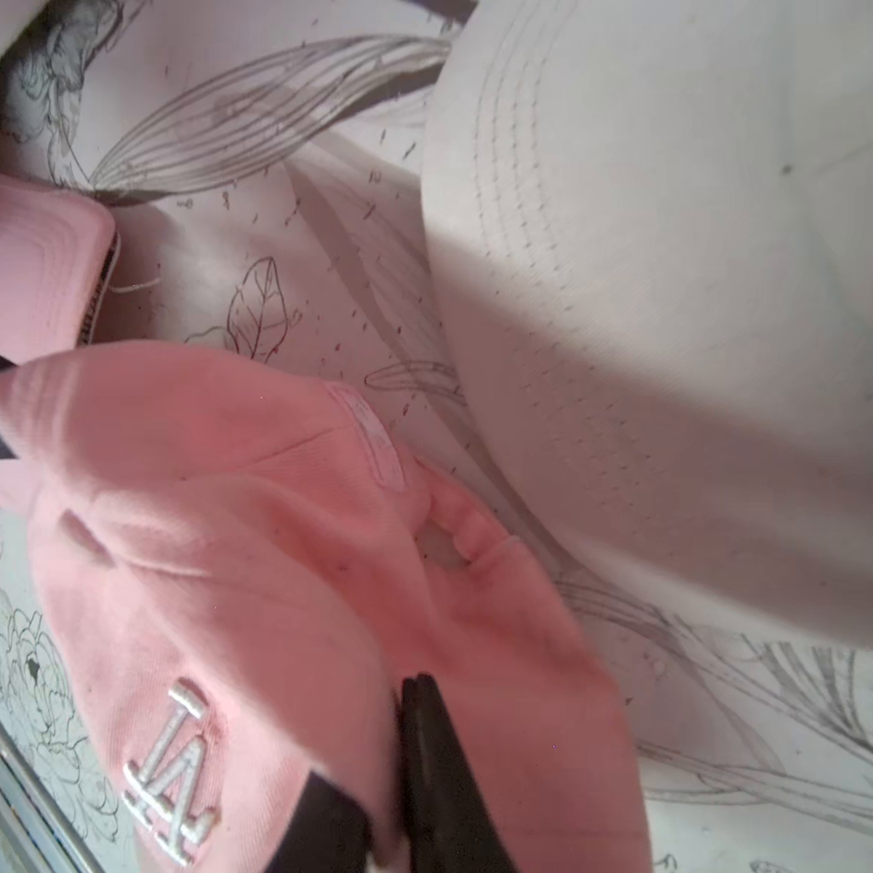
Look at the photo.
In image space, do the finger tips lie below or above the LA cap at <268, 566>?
below
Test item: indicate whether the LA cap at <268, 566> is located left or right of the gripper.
left
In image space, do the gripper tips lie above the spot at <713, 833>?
yes
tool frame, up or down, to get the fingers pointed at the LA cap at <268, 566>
up
